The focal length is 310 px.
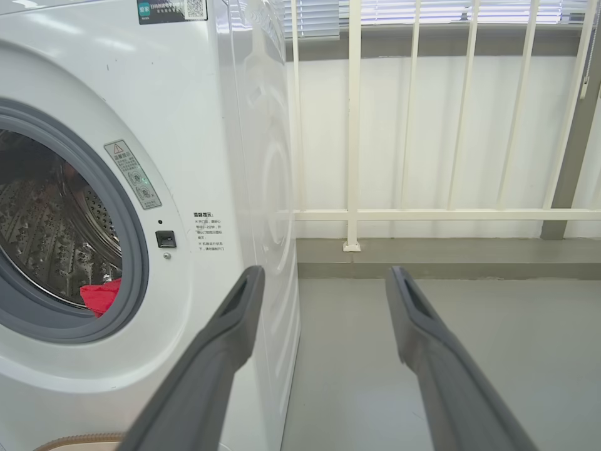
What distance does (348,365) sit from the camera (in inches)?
30.50

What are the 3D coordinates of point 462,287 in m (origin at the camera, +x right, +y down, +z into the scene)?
(0.610, 0.234, 1.119)

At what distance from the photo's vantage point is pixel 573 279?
1.112 metres

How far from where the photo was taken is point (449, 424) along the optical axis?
59 mm

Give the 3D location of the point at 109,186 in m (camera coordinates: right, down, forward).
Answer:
(-0.219, -0.044, 0.365)

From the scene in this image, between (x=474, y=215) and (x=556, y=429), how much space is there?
32.72 inches

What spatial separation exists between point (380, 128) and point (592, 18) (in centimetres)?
77.9

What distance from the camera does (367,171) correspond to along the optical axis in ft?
4.380

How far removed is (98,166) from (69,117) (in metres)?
0.057

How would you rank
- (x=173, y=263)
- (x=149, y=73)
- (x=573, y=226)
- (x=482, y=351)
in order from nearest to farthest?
(x=149, y=73) < (x=173, y=263) < (x=482, y=351) < (x=573, y=226)

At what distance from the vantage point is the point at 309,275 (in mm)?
1235

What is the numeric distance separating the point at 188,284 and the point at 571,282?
1.382m

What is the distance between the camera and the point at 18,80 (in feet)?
1.116

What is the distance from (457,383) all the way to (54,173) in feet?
2.968

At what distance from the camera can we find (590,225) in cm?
126.0

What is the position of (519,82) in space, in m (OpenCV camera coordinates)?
(0.770, -0.502, 1.067)

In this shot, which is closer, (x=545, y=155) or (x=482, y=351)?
(x=482, y=351)

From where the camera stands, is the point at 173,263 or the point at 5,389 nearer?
the point at 173,263

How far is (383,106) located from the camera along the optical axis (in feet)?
4.135

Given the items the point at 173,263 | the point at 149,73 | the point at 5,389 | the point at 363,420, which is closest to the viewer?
the point at 149,73

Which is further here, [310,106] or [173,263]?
[310,106]

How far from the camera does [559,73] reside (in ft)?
3.759

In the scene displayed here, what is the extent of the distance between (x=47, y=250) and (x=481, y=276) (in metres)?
1.359
